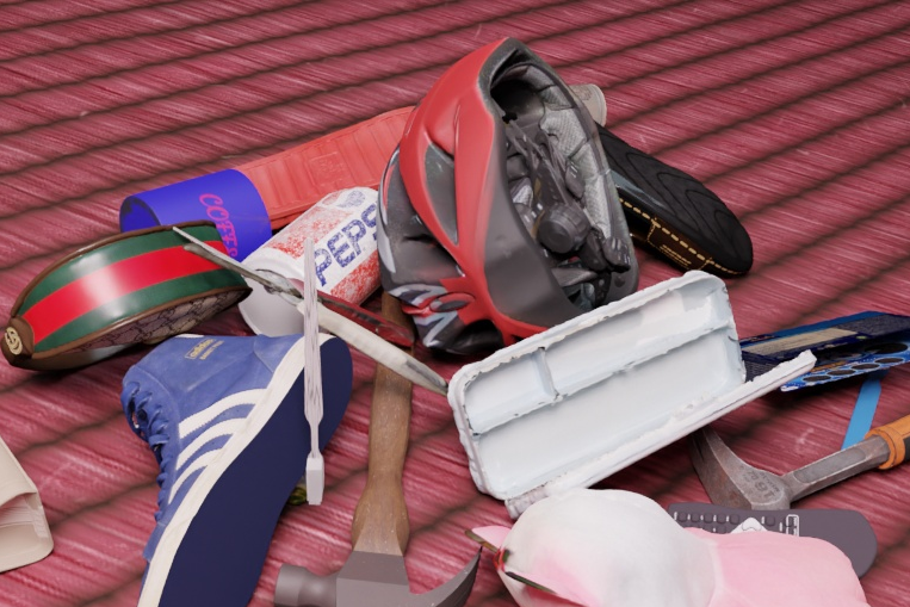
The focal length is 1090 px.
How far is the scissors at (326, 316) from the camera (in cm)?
69.4
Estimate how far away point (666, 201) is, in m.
0.909
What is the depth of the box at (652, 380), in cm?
66.9
